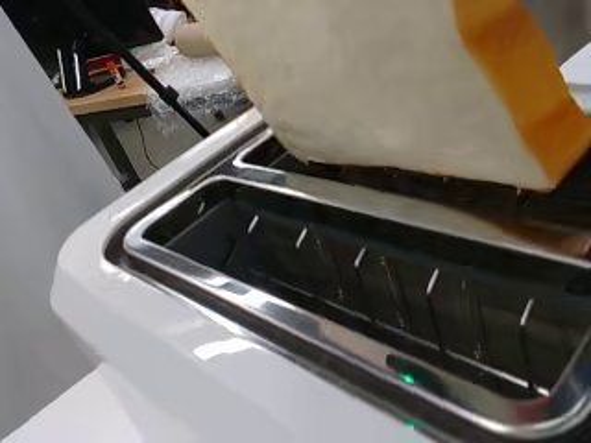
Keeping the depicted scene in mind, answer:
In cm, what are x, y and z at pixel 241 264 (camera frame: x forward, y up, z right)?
(21.6, -1.7, -2.2)

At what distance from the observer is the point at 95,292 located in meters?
0.170

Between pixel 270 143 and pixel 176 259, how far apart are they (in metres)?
0.072

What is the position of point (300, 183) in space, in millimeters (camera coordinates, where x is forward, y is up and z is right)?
(184, 12, 1)

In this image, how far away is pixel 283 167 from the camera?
218mm

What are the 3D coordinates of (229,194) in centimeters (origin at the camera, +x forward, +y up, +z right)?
(20.6, 1.0, -2.5)

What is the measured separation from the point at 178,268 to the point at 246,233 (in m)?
0.048

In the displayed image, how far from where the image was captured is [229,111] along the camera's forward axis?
1417mm

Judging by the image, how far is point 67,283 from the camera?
183 millimetres

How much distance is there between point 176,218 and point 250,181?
0.030 meters

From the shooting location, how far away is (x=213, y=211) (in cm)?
20.6

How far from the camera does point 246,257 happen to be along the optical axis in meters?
0.216

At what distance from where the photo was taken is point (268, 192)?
188 millimetres

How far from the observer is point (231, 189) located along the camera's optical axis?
0.204 meters

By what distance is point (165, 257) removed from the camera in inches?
6.84

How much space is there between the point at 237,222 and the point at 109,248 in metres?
0.046

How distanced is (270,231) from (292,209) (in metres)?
0.018
